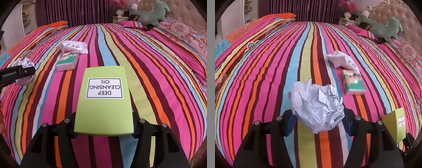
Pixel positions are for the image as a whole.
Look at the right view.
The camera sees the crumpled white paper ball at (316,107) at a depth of 8.0 centimetres.
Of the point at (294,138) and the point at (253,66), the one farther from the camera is the point at (253,66).
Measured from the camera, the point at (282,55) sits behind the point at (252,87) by 9.6 centimetres.
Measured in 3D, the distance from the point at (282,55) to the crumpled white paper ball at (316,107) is 25.8 centimetres.
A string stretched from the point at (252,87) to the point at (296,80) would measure 13.6 centimetres.
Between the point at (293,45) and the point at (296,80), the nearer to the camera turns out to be the point at (296,80).
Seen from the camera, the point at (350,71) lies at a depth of 20.6 centimetres.
